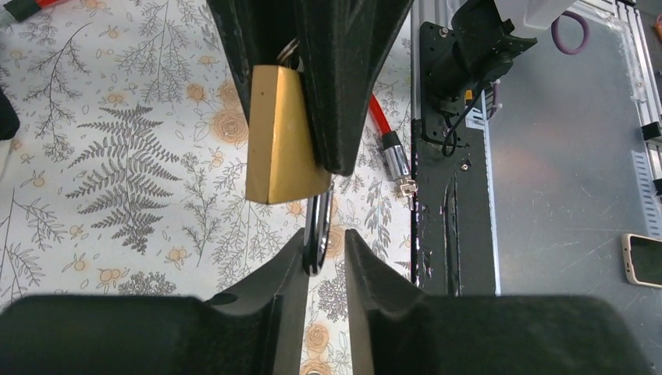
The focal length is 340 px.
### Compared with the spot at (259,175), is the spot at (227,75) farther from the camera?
yes

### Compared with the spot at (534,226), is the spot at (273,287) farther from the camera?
no

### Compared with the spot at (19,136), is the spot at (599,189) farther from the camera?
yes

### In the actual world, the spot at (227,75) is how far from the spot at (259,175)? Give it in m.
0.365 m

